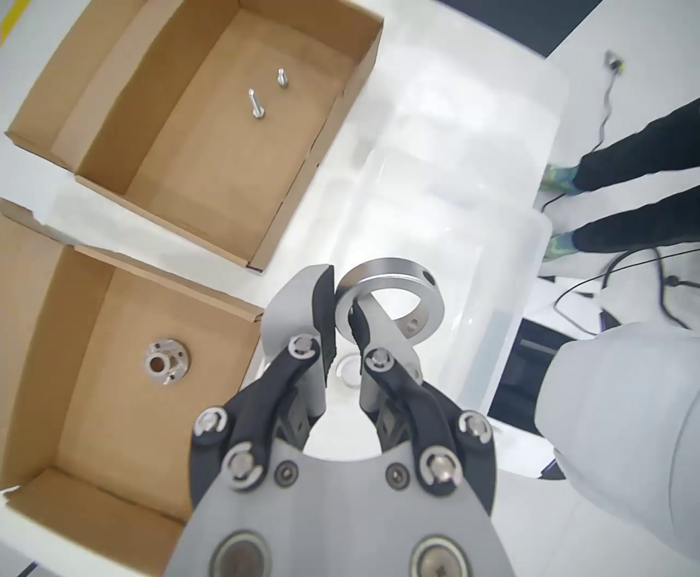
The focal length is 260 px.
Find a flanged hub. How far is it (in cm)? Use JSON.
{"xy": [166, 361], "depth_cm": 29.8}
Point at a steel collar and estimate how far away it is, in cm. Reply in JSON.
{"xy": [383, 272], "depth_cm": 11.9}
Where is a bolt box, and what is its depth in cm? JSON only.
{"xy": [218, 160], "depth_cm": 32.9}
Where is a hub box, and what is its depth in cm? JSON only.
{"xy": [108, 416], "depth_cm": 31.4}
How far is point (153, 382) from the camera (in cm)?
31.9
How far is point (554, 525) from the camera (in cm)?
109.7
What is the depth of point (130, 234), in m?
0.323
